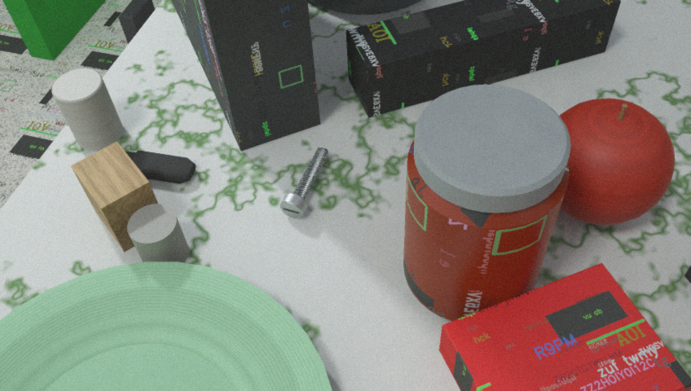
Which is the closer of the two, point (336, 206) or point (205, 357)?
point (205, 357)

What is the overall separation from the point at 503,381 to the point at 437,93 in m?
0.218

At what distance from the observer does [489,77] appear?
0.470 meters

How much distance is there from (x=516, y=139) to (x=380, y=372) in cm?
13.8

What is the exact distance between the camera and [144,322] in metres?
0.361

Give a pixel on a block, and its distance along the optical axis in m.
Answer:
(114, 189), 0.376 m

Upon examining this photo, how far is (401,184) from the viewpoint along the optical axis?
1.388ft

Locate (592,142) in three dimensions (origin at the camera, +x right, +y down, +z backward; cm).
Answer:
(12.9, -2.7, -35.5)

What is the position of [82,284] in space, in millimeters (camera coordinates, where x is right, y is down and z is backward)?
(-142, 48, -369)

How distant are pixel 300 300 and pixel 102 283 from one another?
0.107 meters

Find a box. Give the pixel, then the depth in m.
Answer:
[470,46], 0.442 m

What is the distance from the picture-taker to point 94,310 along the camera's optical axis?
0.363 m

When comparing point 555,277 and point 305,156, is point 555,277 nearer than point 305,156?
Yes

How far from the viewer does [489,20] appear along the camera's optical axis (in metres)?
0.449

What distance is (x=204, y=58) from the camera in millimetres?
463

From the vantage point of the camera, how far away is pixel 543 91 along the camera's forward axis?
1.539 feet

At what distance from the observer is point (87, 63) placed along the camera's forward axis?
1.964m

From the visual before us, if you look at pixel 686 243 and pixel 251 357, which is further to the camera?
pixel 686 243

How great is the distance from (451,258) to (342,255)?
0.093m
